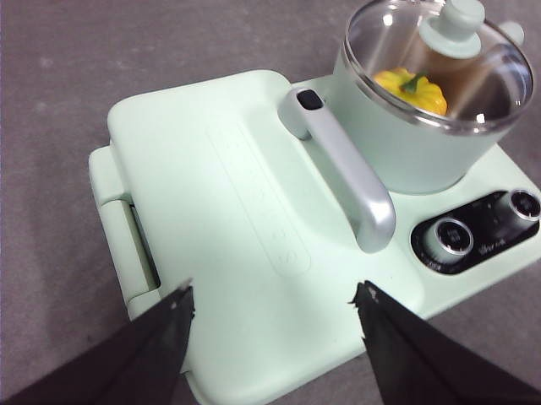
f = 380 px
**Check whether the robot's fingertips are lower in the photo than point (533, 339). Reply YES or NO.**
NO

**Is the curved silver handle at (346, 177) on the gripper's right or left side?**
Right

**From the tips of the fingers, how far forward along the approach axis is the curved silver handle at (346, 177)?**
147 millimetres

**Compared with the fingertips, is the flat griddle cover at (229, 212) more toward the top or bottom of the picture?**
Top

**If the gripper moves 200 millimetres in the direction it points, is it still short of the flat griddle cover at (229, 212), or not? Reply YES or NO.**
NO

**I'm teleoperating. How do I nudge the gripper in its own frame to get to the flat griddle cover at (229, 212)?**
Left by 35 millimetres / down by 32 millimetres / forward by 151 millimetres

